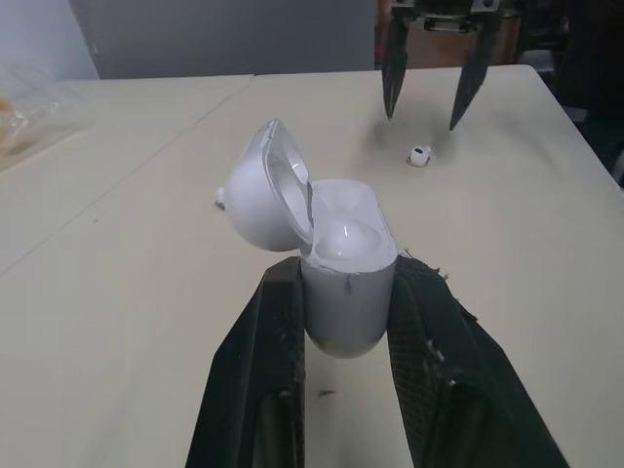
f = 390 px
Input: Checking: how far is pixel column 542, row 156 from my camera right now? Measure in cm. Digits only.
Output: 32.1
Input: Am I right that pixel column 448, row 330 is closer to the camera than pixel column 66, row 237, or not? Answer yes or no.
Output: yes
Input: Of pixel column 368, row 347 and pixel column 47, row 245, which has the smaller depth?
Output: pixel column 368, row 347
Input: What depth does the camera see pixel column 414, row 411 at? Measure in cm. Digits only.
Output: 7.0
